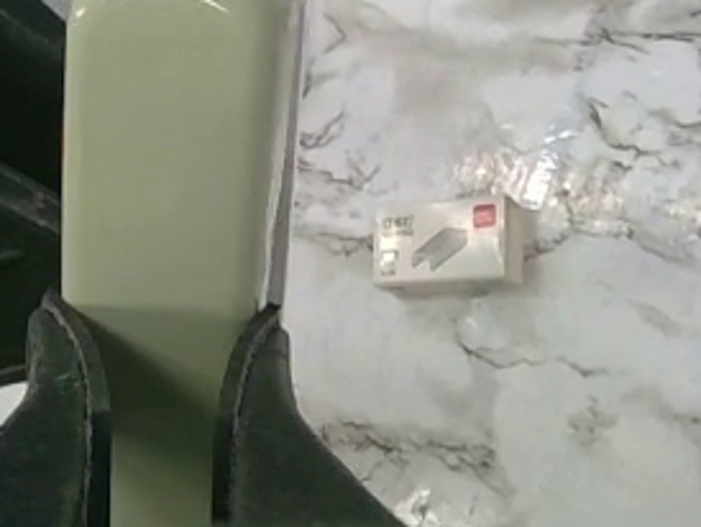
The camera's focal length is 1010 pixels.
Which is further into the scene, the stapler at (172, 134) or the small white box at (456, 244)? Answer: the small white box
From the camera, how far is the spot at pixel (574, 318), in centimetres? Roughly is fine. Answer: about 36 cm
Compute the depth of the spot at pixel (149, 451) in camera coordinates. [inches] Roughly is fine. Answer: about 4 in
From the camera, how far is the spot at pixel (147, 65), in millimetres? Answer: about 123 mm
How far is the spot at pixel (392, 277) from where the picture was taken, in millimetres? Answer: about 386 mm
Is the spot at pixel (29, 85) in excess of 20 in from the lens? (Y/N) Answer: N
